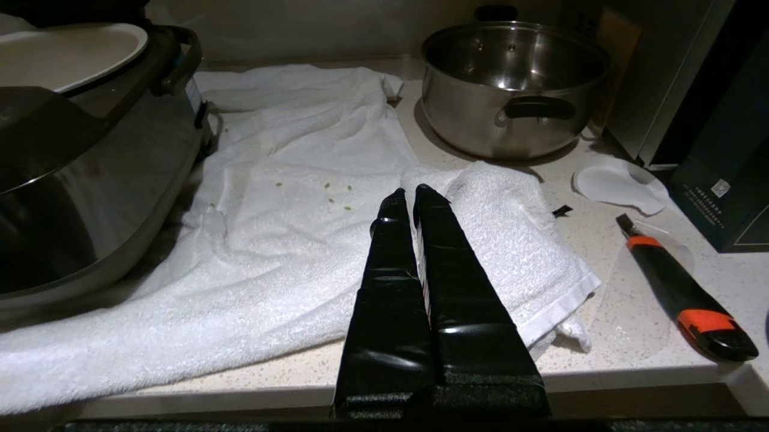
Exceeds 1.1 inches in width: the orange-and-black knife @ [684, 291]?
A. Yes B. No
A
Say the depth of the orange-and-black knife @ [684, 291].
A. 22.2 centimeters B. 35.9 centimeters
B
